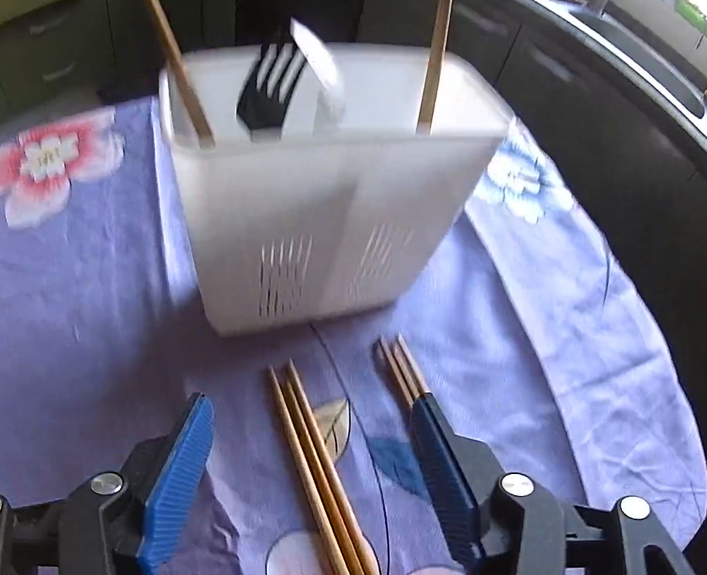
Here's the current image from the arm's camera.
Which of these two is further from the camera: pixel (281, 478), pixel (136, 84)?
Pixel (136, 84)

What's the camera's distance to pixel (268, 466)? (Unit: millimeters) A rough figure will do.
222 mm

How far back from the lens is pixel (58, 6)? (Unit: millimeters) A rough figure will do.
941 mm

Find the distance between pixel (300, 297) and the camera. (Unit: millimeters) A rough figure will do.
238 mm

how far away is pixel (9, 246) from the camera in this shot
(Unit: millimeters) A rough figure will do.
253 mm

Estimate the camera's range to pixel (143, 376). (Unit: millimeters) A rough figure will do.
231 mm

